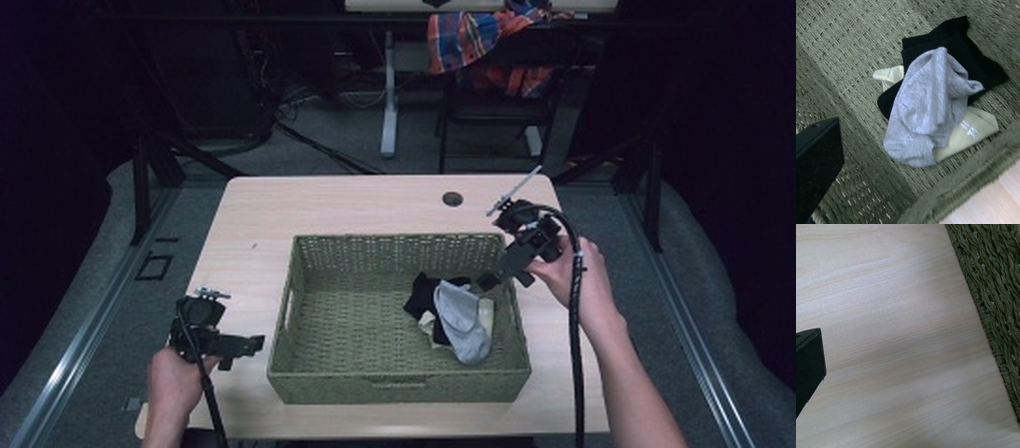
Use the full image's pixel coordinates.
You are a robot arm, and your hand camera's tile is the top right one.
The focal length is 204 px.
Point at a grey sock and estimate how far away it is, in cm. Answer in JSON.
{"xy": [927, 104], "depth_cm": 23.2}
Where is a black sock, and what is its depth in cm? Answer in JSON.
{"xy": [959, 44], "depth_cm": 24.1}
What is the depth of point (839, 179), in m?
0.229
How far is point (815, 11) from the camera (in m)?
0.316
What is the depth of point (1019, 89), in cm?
25.4
